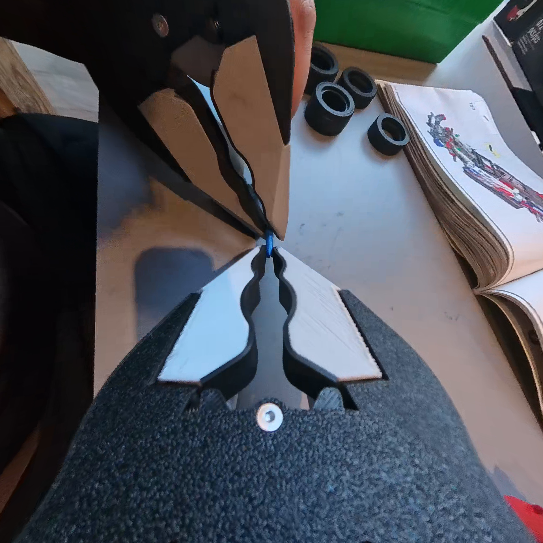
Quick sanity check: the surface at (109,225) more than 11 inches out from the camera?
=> No.
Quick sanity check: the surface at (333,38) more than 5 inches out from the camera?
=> Yes.
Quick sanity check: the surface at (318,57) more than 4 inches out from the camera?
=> Yes.
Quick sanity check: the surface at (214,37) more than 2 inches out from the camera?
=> Yes.
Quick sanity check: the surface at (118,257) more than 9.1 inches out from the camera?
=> No.
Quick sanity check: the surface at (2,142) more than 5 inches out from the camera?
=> Yes.
